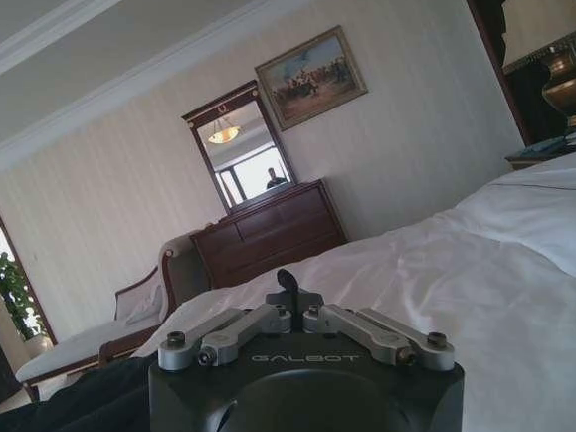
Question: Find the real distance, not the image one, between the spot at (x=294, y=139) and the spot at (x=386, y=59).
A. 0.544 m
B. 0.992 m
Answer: B.

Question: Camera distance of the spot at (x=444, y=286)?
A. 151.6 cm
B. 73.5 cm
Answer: B.

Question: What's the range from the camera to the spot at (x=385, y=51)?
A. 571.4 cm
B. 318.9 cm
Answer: B.

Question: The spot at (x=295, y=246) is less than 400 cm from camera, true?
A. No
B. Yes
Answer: B.

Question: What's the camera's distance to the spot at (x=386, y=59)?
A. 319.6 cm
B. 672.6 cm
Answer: A.

